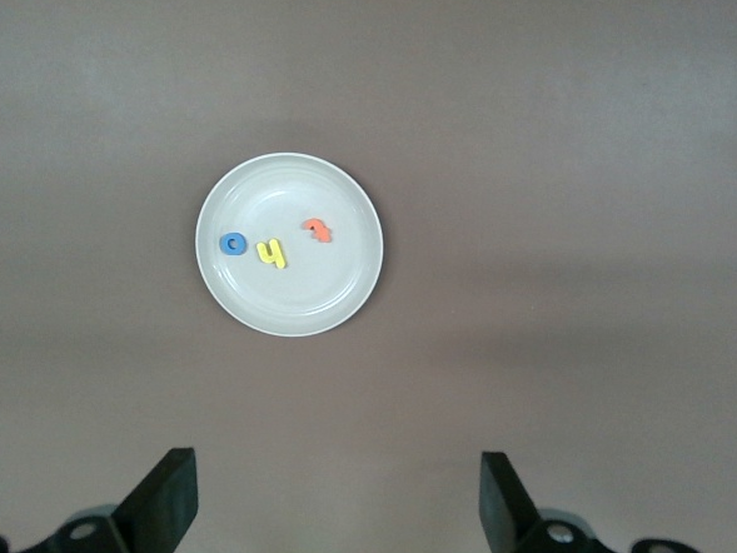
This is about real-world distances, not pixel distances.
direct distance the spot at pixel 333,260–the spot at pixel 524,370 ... 26.7 centimetres
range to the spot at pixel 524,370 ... 58.2 centimetres
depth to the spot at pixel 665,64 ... 50.8 centimetres
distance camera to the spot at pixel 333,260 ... 54.3 centimetres
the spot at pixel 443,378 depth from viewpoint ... 58.2 centimetres
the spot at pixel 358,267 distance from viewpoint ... 54.0 centimetres
